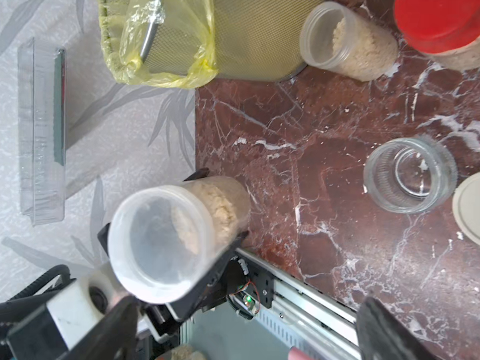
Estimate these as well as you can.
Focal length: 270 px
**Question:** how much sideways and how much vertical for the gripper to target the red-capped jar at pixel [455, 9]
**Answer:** right by 155 mm and up by 88 mm

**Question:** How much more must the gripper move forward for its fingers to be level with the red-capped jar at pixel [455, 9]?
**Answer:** 164 mm

